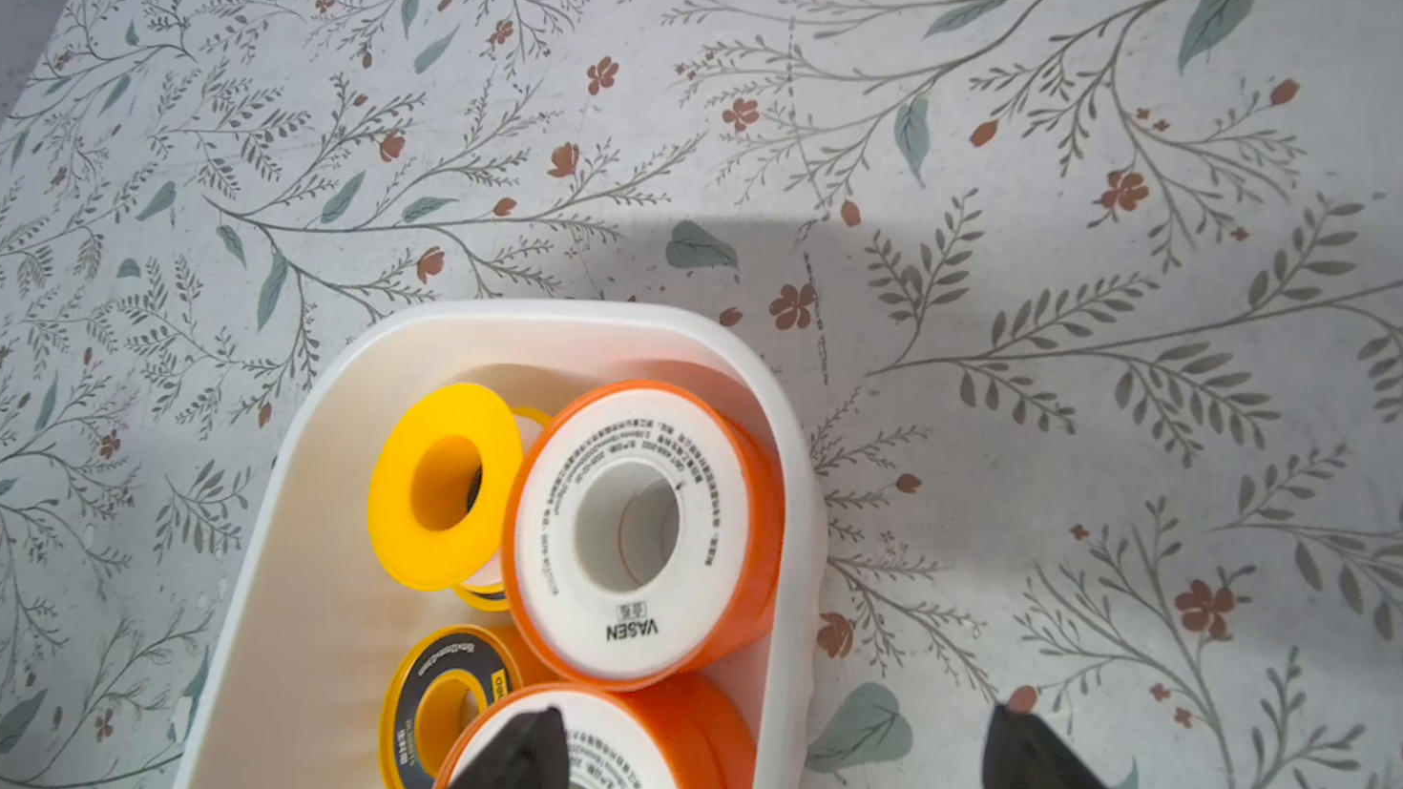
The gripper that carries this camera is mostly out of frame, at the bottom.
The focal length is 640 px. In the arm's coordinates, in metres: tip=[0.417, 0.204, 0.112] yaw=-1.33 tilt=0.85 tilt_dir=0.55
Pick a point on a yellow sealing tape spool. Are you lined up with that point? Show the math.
Yellow sealing tape spool: at (452, 450)
Where the gripper would land if lowered straight down: (885, 693)
Error right in the image: about -0.128 m
Error up in the image: about 0.064 m
Image right, in the arm's axes = (cos(yaw), sin(yaw)) = (cos(-1.33), sin(-1.33)) = (0.238, -0.971)
Image up, in the arm's axes = (-sin(yaw), cos(yaw)) = (0.971, 0.238)
Move = error right * image right + error up * image up = -0.128 * (0.238, -0.971) + 0.064 * (0.971, 0.238) = (0.032, 0.140) m
Target = tip + move = (0.417, 0.204) + (0.032, 0.140) = (0.449, 0.344) m
Distance to move = sqrt(0.032^2 + 0.140^2) = 0.144 m
Lined up (within 0.02 m)? 0.144 >= 0.02, so no
